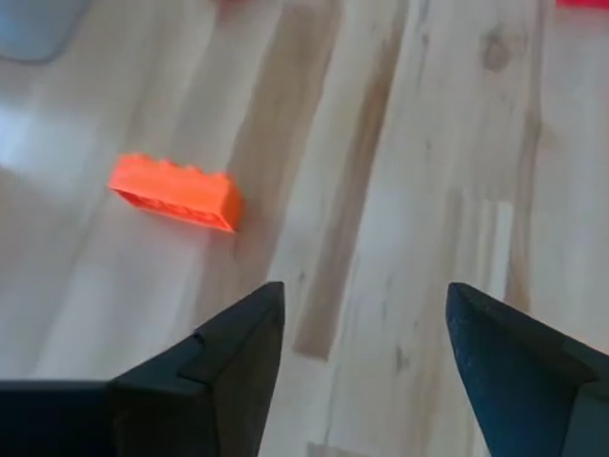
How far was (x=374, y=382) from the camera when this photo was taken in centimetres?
21.5

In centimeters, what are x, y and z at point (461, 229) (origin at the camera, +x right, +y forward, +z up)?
(9.2, 23.6, 0.0)

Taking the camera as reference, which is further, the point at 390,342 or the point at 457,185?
the point at 457,185

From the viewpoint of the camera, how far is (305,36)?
0.284 metres

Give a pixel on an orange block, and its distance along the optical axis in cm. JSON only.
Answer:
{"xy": [174, 192], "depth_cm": 22.0}

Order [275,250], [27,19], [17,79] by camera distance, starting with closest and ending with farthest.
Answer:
[275,250] → [27,19] → [17,79]

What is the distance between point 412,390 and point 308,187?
0.422 feet

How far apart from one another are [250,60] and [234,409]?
0.845 feet

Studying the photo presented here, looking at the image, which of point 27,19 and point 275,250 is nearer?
point 275,250

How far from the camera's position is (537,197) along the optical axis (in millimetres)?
238

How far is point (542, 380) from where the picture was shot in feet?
0.215

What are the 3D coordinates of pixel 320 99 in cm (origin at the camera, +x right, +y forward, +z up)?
(1.1, 26.8, 8.4)

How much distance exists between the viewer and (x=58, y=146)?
26.8 cm

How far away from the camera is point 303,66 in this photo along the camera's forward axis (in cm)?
27.6

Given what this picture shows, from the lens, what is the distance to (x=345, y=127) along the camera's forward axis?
0.854ft

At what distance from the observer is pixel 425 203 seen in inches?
9.51

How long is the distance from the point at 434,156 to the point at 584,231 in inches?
3.89
